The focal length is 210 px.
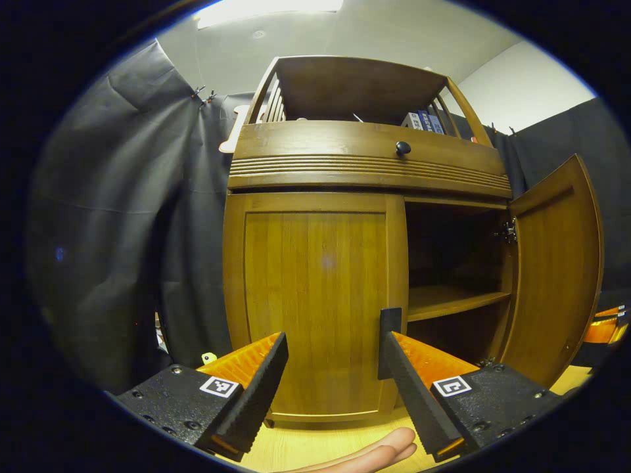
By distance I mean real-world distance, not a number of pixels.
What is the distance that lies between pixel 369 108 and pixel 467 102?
14.65 inches

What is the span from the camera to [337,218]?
29.3 cm

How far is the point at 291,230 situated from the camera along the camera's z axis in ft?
0.952

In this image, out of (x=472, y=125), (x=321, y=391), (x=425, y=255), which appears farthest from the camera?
(x=425, y=255)

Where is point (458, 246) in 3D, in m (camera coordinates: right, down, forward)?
(0.401, 0.030, 0.494)

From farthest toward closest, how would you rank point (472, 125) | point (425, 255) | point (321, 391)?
1. point (425, 255)
2. point (472, 125)
3. point (321, 391)

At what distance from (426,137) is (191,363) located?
1027 mm

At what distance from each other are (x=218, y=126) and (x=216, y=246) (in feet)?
1.897

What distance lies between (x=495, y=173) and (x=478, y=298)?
301 mm

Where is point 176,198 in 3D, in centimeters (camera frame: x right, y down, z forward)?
(-49.3, -15.3, 61.3)

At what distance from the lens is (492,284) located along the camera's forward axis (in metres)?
0.344

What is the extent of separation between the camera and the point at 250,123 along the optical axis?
1.112 feet

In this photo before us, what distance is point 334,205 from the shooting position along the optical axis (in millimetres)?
294

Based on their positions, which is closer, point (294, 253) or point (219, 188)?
point (294, 253)

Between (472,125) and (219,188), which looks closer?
(472,125)

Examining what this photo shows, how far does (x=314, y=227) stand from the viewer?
29.1 centimetres

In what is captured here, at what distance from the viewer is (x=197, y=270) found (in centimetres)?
65.5

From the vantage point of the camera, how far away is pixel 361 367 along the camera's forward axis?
0.882ft

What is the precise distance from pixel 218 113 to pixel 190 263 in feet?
2.407

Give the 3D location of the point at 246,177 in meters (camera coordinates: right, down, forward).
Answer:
(-0.106, -0.102, 0.296)

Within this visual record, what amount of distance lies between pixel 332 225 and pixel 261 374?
236 millimetres

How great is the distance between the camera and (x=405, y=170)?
298 mm

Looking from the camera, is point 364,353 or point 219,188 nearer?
point 364,353
